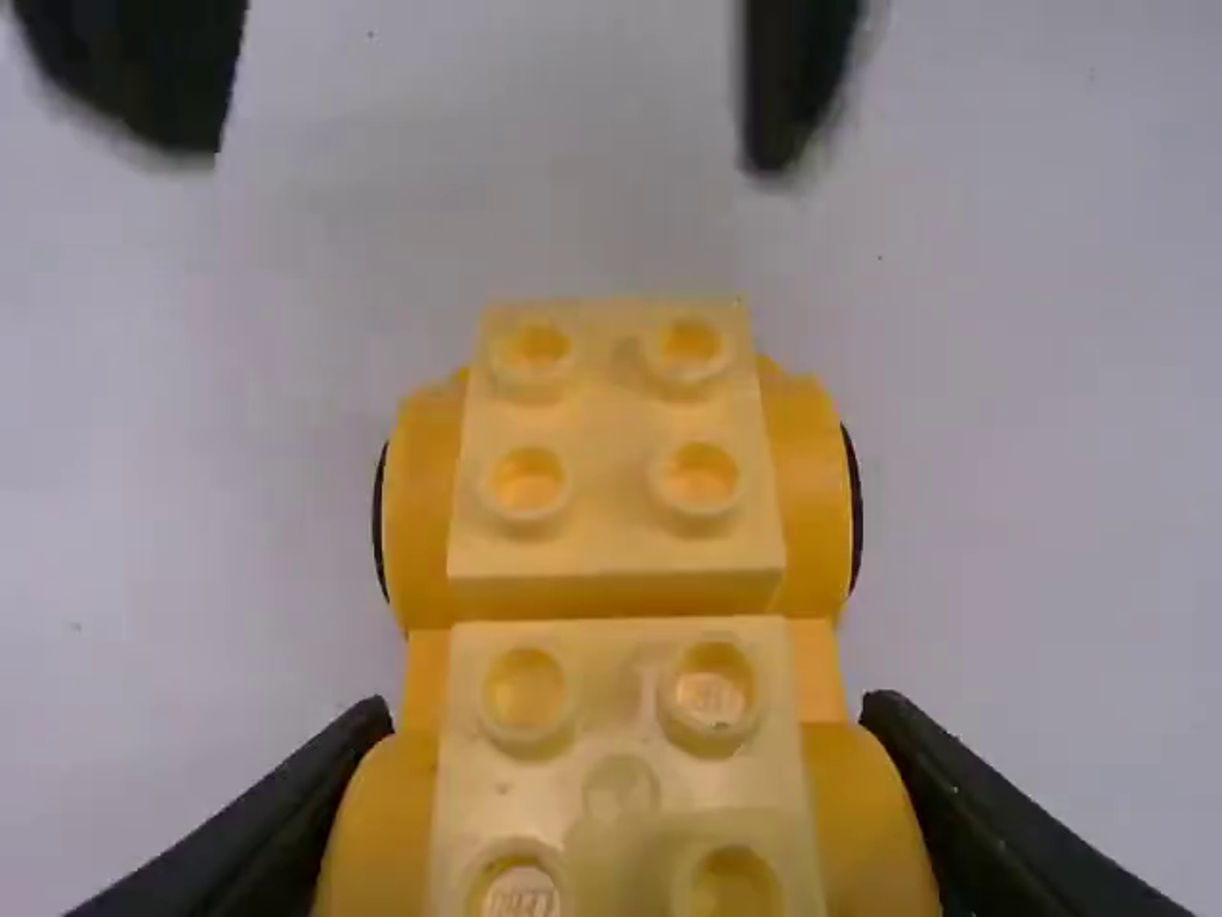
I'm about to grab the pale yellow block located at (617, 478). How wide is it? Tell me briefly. Close to 2.9 cm.
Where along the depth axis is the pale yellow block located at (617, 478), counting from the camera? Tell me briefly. Roughly 6.8 cm.
